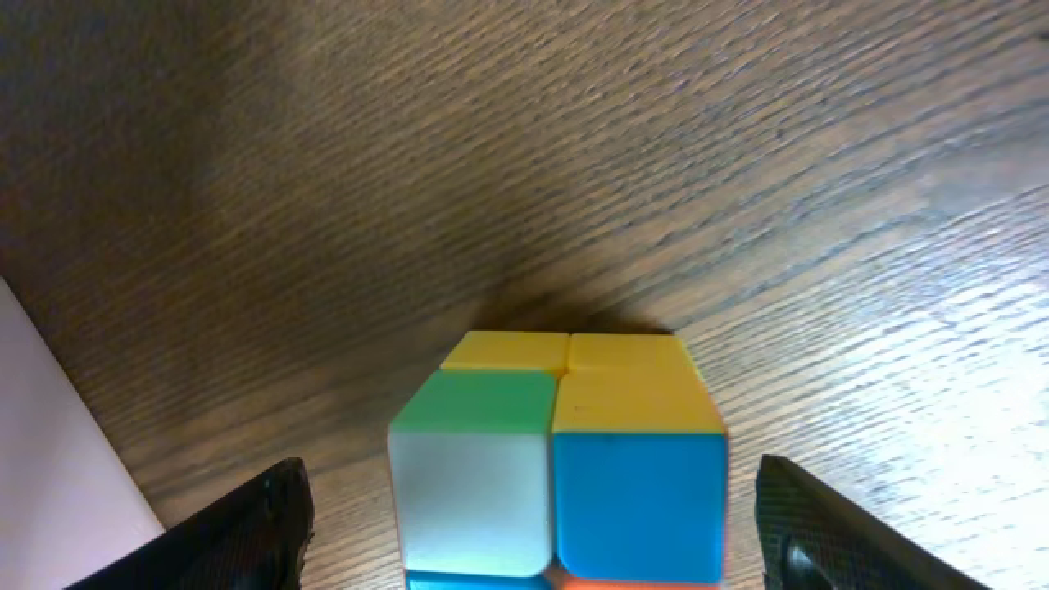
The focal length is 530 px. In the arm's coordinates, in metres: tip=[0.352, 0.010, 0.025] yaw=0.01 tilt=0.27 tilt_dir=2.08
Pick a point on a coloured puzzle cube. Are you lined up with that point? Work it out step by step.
Coloured puzzle cube: pixel (559, 443)
Spot straight below the gripper: (518, 488)
Offset right in the image: about 0.008 m
Offset up in the image: about 0.017 m
Image right, in the arm's axes = (cos(yaw), sin(yaw)) = (cos(0.01), sin(0.01)) = (1.000, 0.010)
Image up, in the arm's axes = (-sin(yaw), cos(yaw)) = (-0.010, 1.000)
Move = offset right * image right + offset up * image up = 0.008 * (1.000, 0.010) + 0.017 * (-0.010, 1.000) = (0.008, 0.017) m
Goal = tip + move = (0.352, 0.010) + (0.008, 0.017) = (0.360, 0.027) m
Length of the move = sqrt(0.008^2 + 0.017^2) = 0.019 m
Lined up (within 0.02 m)? 0.019 < 0.02, so yes
